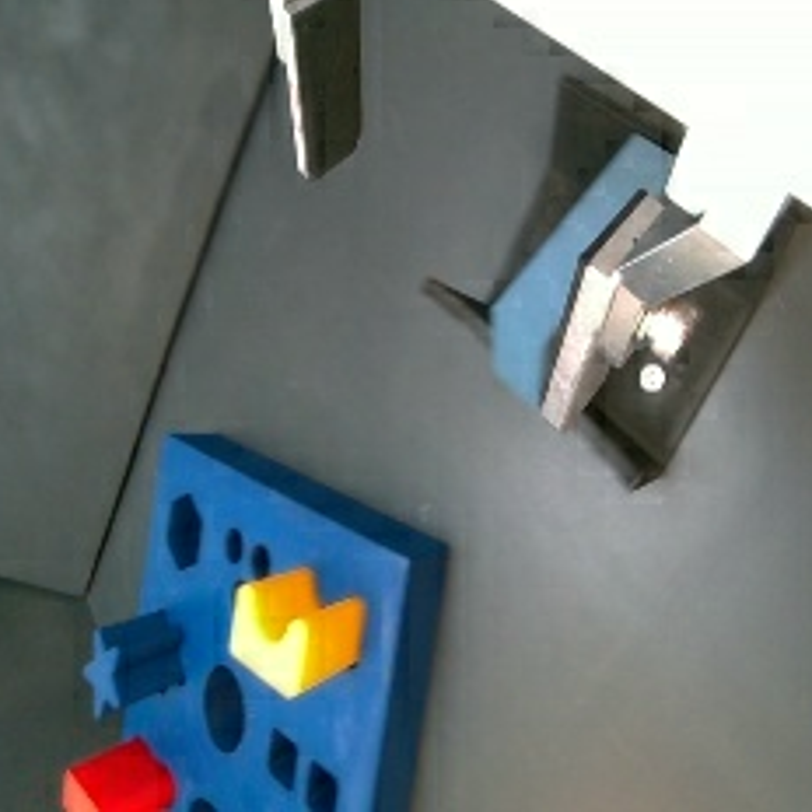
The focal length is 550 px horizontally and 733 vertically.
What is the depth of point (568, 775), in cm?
29.3
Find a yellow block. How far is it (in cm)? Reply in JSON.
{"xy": [281, 631], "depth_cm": 29.6}
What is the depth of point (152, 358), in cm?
49.9
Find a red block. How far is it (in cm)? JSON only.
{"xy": [127, 775], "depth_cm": 38.4}
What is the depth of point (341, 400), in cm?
39.2
